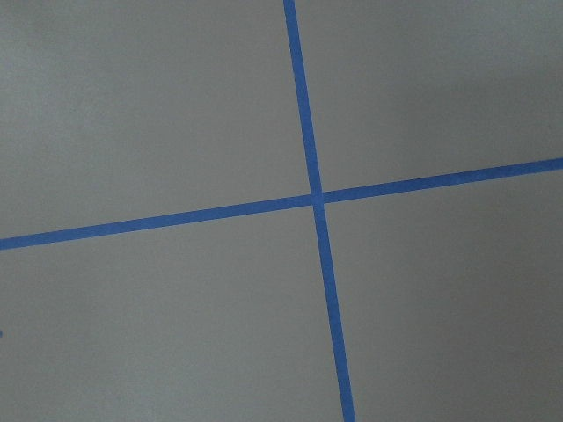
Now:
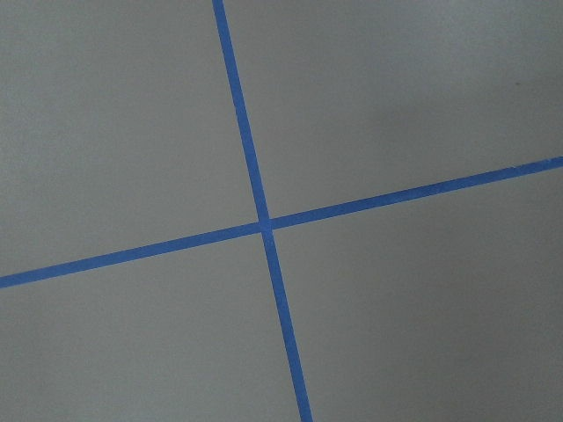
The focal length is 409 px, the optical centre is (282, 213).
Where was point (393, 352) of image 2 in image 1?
[441, 339]
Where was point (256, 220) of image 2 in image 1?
[308, 192]
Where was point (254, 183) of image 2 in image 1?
[309, 154]
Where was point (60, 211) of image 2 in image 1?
[113, 170]
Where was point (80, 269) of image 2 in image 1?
[130, 229]
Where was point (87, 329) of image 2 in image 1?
[134, 289]
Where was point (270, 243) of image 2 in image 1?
[321, 217]
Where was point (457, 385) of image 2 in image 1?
[507, 378]
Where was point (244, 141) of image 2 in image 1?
[301, 109]
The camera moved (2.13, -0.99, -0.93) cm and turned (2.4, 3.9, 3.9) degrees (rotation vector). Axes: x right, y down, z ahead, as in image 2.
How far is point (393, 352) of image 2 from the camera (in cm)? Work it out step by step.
Match in image 1: (441, 339)
Lens distortion: small
With the camera's turn undone = (441, 339) rotated by (-2.4, -3.9, -3.9) degrees = (420, 345)
Parallax in x = 420 − 393 = 27 px
Pixels from centre = 420 − 282 = 138 px
Depth = (focal length × move right − pixels from centre × move ahead) ÷ parallax = (409 × 2.13 − 138 × (-0.93)) ÷ 27 = (871.17 − (-128.34)) ÷ 27 = 999.51 ÷ 27 = 37.0 cm
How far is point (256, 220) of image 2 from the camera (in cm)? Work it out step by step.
Match in image 1: (308, 192)
Lens distortion: small
With the camera's turn undone = (308, 192) rotated by (-2.4, -3.9, -3.9) degrees = (279, 208)
Parallax in x = 279 − 256 = 23 px
Pixels from centre = 279 − 282 = -3 px
Depth = (focal length × move right − pixels from centre × move ahead) ÷ parallax = (409 × 2.13 − (-3) × (-0.93)) ÷ 23 = (871.17 − 2.79) ÷ 23 = 868.38 ÷ 23 = 37.8 cm
